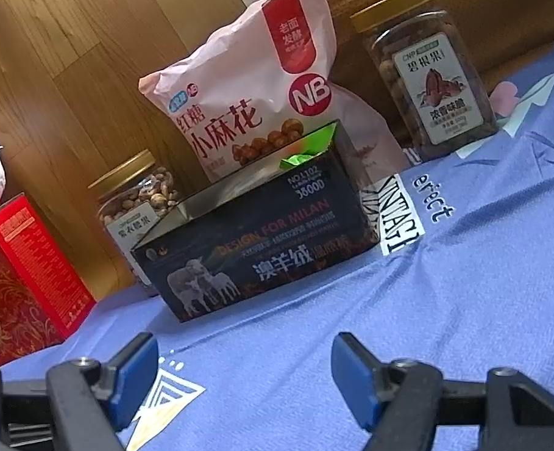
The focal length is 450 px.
How far does the nut jar at <137, 202> lie from the point of view of this shot, in centimetres?
Answer: 51.1 cm
Tell me how far into the scene point <265, 68> sits, measured from the camera. Measure in centimetres.
Answer: 46.2 cm
Going by depth from the camera, is point <321, 246> the nearer one relative to the pink snack bag at <255, 99>? Return a boolean.
Answer: true
Report the depth value at the red gift box at <11, 282>. Measure in centimetres.
Answer: 52.0 cm
